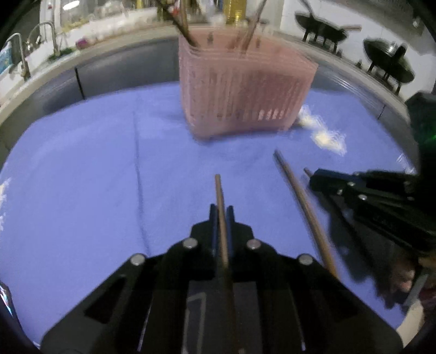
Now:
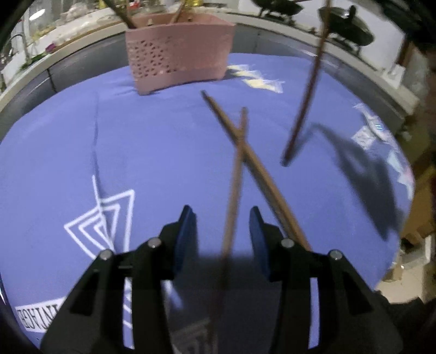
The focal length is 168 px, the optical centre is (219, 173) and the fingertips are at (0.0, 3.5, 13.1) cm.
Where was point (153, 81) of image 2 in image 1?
[211, 124]
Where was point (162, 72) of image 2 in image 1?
[224, 114]
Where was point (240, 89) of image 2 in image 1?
[309, 150]
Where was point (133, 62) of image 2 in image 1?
[191, 96]
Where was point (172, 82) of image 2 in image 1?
[233, 128]
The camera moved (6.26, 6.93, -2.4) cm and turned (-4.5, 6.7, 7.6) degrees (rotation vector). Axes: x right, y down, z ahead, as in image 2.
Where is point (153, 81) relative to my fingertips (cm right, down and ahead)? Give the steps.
Same point in image 1: (211, 124)
Lens distortion: too large to triangulate
Depth ≈ 20.1 cm
Right of the camera ≈ -9.6 cm
Down from the camera ≈ -13.3 cm
From the fingertips = (right, down, depth) - fingertips = (-9.6, -13.3, 20.1) - (0.0, 3.5, 13.1) = (-9.6, -16.8, 7.0) cm
Between the fingers? no
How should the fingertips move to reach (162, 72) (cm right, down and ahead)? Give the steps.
Same point in image 1: (224, 114)
Lens distortion: too large to triangulate
Depth ≈ 19.7 cm
Right of the camera ≈ -8.2 cm
Down from the camera ≈ -14.4 cm
From the fingertips = (right, down, depth) - fingertips = (-8.2, -14.4, 19.7) - (0.0, 3.5, 13.1) = (-8.2, -17.9, 6.6) cm
Between the fingers? no
